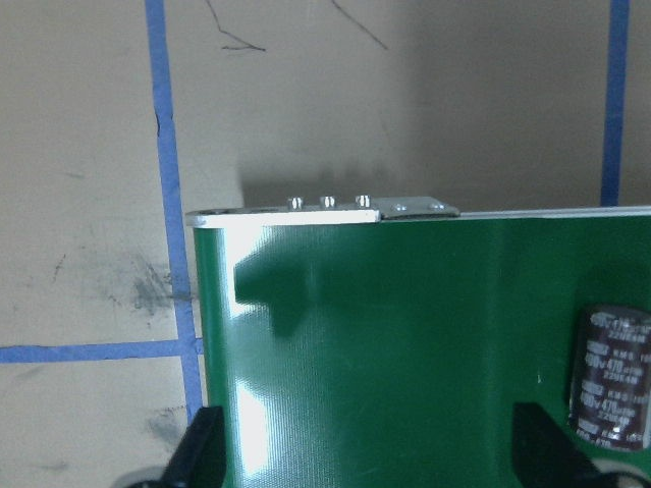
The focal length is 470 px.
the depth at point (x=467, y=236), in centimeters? About 20.1 centimeters
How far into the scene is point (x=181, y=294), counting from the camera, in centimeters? About 27.5 centimeters
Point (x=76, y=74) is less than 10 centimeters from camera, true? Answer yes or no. No
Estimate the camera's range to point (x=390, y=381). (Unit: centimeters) About 21.3 centimeters
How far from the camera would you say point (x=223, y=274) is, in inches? About 8.1 inches
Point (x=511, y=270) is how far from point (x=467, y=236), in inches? About 1.0 inches
